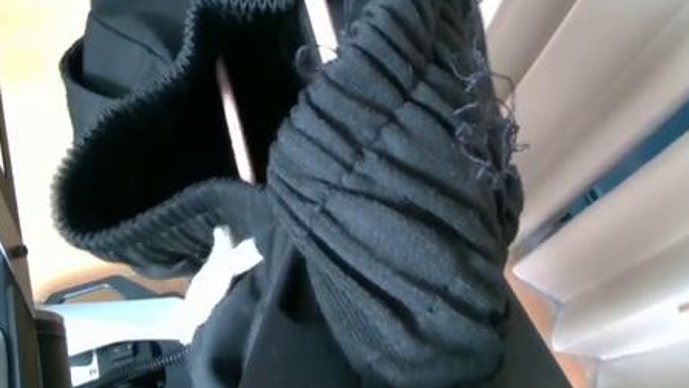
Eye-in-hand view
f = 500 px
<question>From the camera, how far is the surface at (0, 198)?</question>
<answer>36.6 cm.</answer>
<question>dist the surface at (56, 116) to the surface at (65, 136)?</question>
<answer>7.9 cm.</answer>
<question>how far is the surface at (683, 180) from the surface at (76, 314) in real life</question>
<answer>102.7 cm.</answer>
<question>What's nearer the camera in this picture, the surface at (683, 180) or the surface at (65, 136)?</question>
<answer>The surface at (683, 180).</answer>
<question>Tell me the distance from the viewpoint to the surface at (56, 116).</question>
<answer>134.6 cm.</answer>
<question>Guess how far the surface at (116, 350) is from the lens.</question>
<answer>91.3 cm.</answer>
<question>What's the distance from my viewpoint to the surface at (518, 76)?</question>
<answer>102.5 cm.</answer>
